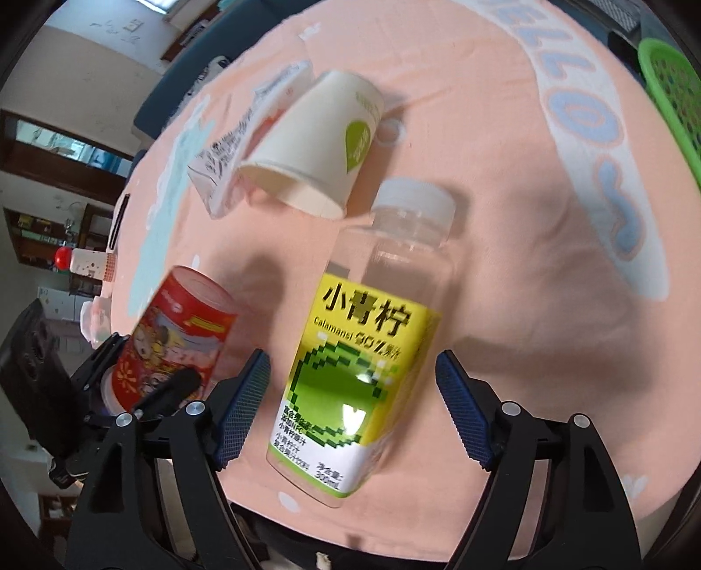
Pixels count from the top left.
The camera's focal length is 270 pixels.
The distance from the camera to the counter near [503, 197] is 127 mm.
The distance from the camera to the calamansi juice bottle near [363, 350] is 105 mm.
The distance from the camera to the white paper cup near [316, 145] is 124 mm.
